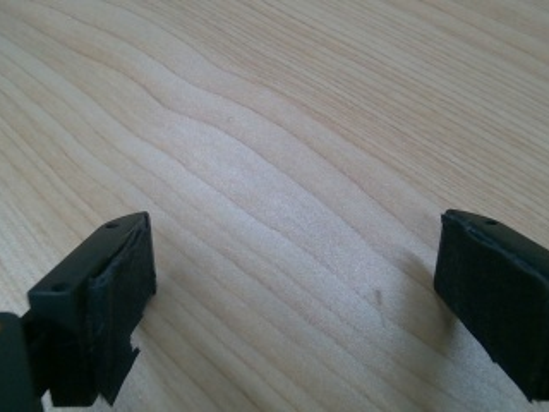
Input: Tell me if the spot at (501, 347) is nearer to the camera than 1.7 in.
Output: Nope.
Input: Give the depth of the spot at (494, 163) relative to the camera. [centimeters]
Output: Measured from the camera, the spot at (494, 163) is 12.5 cm away.
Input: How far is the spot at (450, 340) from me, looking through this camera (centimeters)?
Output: Looking through the camera, the spot at (450, 340) is about 9.7 cm away.
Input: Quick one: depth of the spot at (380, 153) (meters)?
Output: The estimated depth of the spot at (380, 153) from the camera is 0.126 m.
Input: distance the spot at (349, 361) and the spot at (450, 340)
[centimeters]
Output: The estimated distance from the spot at (450, 340) to the spot at (349, 361) is 2.7 cm.
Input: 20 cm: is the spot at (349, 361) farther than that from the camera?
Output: Nope.
